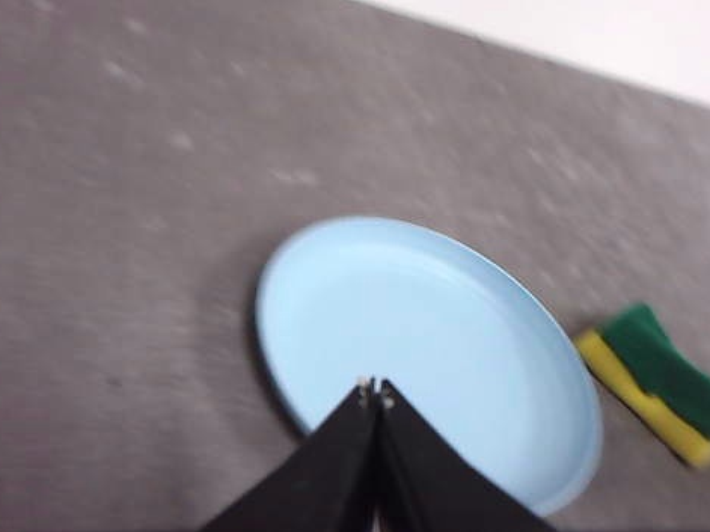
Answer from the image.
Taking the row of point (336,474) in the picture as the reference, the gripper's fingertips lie above it.
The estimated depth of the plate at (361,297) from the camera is 16 in.
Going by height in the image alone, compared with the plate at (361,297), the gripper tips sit lower.
